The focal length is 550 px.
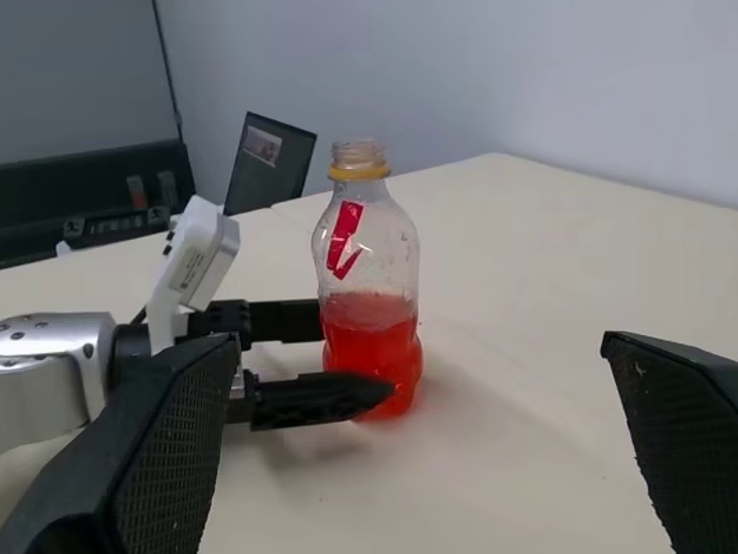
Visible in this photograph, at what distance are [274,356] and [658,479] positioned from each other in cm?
30.8

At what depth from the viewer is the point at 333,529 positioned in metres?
0.241

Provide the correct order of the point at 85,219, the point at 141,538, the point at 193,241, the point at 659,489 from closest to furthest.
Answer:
the point at 141,538, the point at 659,489, the point at 193,241, the point at 85,219

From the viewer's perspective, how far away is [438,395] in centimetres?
32.8

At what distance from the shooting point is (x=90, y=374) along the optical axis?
9.89 inches

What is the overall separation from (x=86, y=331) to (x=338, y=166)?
0.147 m

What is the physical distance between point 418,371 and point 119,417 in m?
0.264

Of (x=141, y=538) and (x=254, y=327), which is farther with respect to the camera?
(x=254, y=327)

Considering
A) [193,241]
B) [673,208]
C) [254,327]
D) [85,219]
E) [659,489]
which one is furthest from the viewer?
[85,219]

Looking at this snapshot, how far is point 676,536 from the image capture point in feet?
0.257

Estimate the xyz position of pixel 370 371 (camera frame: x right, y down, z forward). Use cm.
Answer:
(0.1, 5.2, 29.7)

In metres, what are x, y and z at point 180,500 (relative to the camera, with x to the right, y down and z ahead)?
(-0.025, 0.030, 0.071)

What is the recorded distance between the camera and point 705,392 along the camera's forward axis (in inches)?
2.88

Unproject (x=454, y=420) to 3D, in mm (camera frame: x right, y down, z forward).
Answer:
(49, 82, 306)

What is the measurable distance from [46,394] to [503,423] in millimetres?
233

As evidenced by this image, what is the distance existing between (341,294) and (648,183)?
0.555 m

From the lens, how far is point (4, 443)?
24.4cm

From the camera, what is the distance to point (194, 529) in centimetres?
7.5

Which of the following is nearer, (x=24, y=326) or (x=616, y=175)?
(x=24, y=326)

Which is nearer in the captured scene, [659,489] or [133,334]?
[659,489]

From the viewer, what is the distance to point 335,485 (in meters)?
0.265

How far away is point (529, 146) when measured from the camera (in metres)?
0.819

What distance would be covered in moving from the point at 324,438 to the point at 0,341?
0.543 ft
